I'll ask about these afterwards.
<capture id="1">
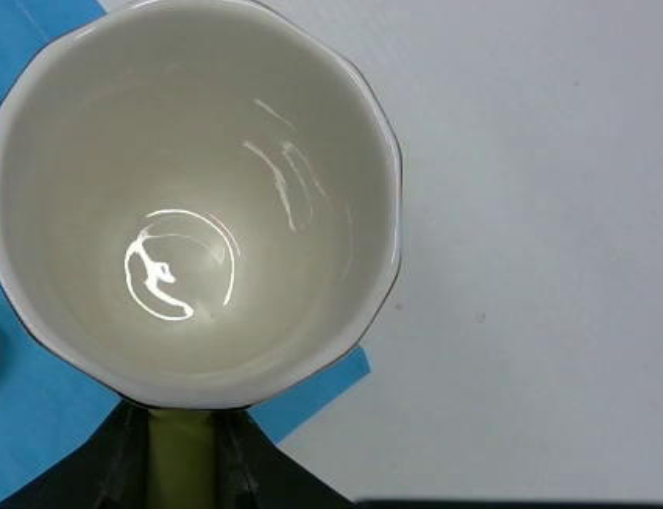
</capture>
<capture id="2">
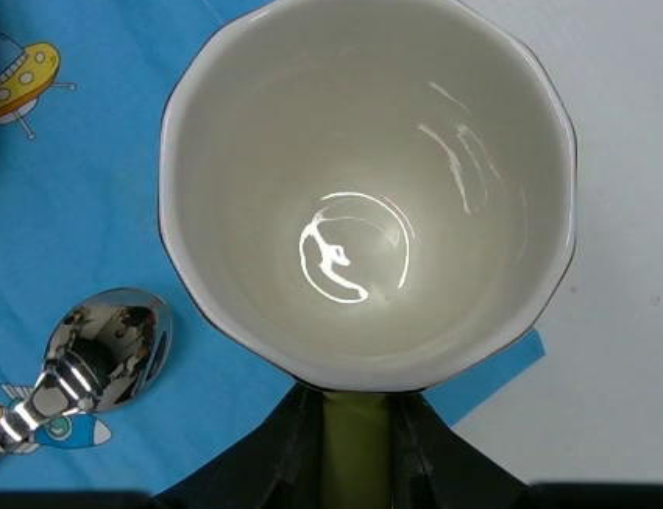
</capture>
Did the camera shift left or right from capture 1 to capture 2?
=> Left
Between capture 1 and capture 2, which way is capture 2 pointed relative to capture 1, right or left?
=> Left
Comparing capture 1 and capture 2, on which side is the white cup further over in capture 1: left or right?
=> Left
